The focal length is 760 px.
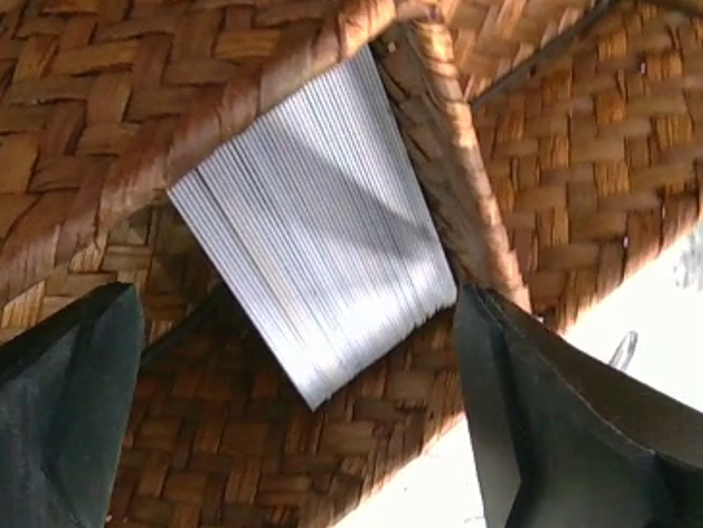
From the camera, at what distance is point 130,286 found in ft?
0.459

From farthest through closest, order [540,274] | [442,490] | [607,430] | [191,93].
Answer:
[442,490], [540,274], [191,93], [607,430]

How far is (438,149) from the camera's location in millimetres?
144

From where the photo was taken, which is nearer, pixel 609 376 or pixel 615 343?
pixel 609 376

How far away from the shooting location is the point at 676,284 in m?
0.362

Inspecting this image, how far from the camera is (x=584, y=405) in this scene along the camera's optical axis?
0.086 m

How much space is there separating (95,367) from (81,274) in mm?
68

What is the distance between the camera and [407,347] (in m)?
0.179

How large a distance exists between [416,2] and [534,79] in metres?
0.117

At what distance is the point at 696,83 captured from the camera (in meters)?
0.198

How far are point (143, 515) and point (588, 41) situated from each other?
179 mm

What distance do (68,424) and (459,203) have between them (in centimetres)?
8.4

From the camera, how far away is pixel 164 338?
206 mm

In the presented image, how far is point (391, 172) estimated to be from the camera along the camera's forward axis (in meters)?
0.159

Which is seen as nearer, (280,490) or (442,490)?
(280,490)

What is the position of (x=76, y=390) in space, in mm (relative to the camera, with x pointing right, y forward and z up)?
(-40, 110, -18)

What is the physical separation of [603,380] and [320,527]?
87 millimetres

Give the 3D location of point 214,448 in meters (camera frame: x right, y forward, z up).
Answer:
(-0.033, 0.182, -0.043)

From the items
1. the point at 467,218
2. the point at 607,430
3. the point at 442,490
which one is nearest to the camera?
the point at 607,430

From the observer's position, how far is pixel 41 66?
125mm

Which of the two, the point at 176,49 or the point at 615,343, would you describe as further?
the point at 615,343

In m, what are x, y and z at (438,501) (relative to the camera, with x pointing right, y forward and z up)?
(0.039, 0.351, -0.106)

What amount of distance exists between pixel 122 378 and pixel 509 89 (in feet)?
0.469
